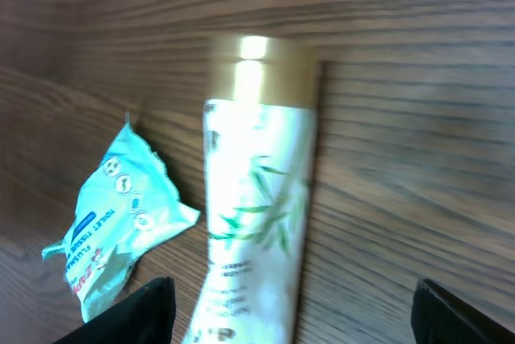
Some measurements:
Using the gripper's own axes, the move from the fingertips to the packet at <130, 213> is 4 inches to the left, 1 inch down and 4 inches forward.
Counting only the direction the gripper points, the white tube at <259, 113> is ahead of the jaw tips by 2 inches.
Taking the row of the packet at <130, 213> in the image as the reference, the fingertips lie below it.
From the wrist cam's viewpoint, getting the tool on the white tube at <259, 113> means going up.
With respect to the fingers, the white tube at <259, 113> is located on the left.
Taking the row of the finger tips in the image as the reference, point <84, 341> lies below it.
